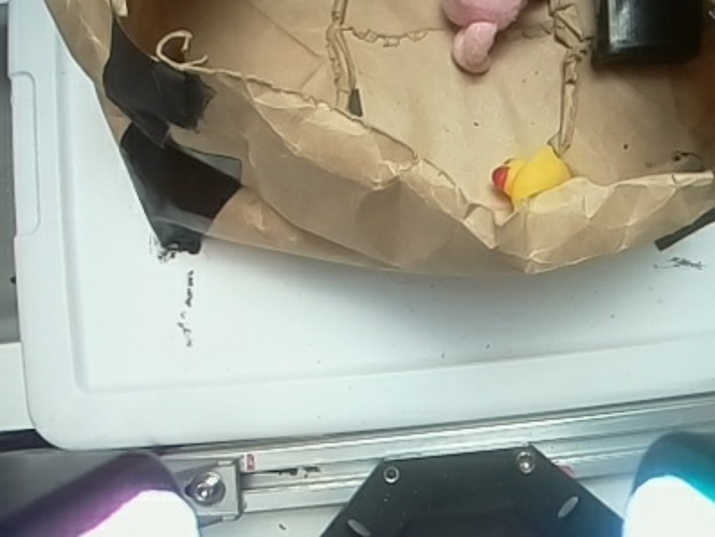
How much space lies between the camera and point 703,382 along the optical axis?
27.4cm

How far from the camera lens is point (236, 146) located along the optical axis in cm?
18.2

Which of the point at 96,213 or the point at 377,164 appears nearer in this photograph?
the point at 377,164

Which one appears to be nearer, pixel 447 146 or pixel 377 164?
pixel 377 164

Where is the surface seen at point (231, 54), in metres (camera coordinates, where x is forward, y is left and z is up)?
(0.299, 0.063, 0.106)

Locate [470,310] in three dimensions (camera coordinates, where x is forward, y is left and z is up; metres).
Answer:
(0.285, -0.054, -0.020)

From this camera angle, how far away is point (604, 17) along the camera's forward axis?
0.872ft

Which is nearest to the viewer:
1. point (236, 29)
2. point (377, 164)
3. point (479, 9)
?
point (377, 164)

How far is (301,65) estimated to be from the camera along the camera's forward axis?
296mm

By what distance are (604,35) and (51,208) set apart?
0.930ft

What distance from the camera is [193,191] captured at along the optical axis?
0.24m

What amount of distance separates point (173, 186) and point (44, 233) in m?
0.11

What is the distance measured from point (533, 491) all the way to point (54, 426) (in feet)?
0.77

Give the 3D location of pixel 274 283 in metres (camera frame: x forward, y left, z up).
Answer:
(0.294, 0.041, -0.007)

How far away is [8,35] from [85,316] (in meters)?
0.16

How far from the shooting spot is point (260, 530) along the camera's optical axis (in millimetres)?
287

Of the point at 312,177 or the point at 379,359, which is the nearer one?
the point at 312,177

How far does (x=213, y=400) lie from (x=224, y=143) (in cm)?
15.3

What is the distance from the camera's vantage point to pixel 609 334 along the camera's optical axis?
0.28 m

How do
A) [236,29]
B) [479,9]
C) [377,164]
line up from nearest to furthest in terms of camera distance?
[377,164] < [479,9] < [236,29]

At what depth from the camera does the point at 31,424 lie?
31.0cm

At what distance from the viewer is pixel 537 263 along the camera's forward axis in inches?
6.92

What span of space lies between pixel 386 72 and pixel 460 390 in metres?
0.16
